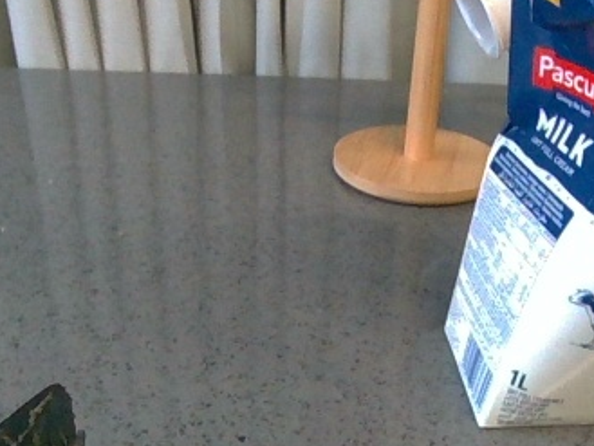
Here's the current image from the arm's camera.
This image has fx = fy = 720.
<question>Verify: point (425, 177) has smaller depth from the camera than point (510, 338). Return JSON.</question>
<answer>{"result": false}</answer>
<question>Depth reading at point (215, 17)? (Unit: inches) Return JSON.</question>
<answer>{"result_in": 28.2}</answer>
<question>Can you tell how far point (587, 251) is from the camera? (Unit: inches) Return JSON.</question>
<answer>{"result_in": 10.0}</answer>
